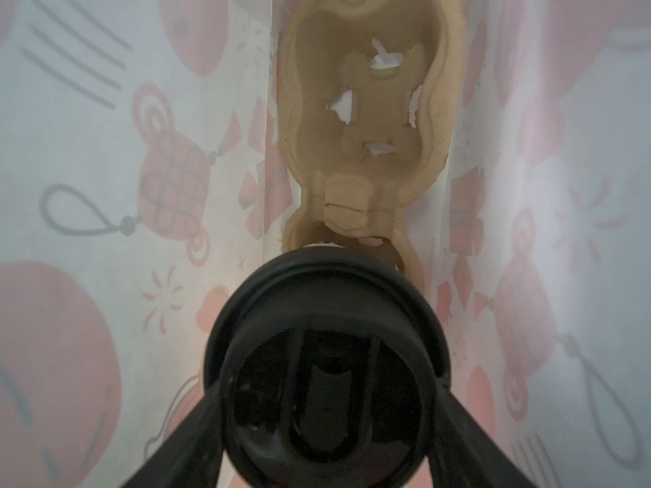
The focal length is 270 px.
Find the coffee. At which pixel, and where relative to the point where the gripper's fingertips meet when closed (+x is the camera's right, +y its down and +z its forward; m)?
(326, 296), offset (0.002, -0.034, -0.016)

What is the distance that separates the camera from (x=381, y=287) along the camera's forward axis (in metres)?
0.089

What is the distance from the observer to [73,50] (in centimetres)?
6.1

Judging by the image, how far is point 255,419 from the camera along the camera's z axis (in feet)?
0.263

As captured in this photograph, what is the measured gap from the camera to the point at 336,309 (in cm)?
7.5

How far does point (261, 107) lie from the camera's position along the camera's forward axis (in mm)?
149

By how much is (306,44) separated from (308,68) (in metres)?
0.011

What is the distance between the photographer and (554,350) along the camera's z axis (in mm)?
78

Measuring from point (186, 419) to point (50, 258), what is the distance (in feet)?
0.163

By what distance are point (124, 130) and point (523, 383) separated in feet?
0.471

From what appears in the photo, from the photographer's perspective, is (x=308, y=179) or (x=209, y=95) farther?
(x=308, y=179)

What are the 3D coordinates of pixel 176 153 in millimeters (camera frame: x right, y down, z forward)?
(-52, -30, 95)

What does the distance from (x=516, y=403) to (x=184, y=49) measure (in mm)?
163

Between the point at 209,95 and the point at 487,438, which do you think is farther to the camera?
the point at 209,95

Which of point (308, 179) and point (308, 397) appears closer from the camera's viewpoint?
point (308, 397)

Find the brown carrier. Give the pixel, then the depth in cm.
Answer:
(358, 126), 18.3 cm

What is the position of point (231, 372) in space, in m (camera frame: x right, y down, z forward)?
(-0.026, 0.034, 0.077)

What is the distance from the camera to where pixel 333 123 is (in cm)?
18.1

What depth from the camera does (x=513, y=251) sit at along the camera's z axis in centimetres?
10.1
